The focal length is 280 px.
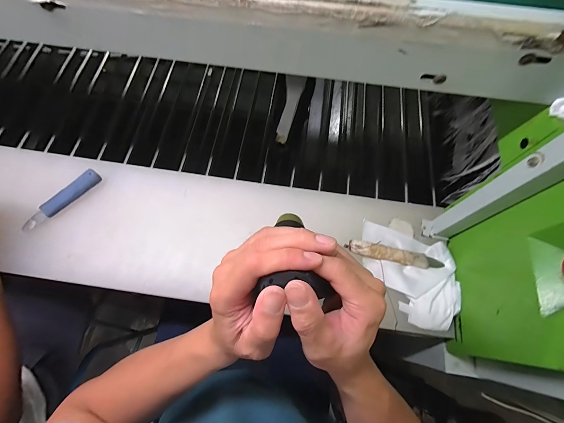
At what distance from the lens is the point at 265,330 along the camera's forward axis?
0.681 ft

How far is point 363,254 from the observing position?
0.501 metres

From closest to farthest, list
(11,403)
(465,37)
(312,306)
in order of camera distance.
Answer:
(312,306) → (465,37) → (11,403)

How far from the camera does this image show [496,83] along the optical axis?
31.5cm

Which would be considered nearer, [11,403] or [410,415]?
[410,415]

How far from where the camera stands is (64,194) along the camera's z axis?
0.545m

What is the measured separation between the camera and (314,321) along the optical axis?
0.210m

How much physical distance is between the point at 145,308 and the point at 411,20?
1.294 metres

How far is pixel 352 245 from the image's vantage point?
1.661ft

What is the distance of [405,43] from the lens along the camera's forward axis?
0.968 ft

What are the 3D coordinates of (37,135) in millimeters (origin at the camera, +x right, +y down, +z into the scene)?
(-610, -189, 694)

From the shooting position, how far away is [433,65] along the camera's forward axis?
314 mm

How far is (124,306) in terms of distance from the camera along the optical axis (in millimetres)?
1145

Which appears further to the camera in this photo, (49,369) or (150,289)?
(49,369)

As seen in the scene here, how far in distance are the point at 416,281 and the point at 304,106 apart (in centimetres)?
43.7

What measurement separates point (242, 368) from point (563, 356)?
44.0 centimetres

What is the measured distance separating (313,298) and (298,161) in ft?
1.566

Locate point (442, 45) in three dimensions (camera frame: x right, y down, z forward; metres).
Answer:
(0.168, -0.174, 0.291)

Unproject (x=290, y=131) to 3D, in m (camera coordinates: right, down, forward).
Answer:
(0.020, -0.181, 0.632)

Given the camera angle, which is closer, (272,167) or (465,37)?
(465,37)

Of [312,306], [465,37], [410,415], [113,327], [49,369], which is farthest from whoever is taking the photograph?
[113,327]

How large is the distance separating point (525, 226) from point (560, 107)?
0.153m

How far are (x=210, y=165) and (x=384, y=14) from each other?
466 mm
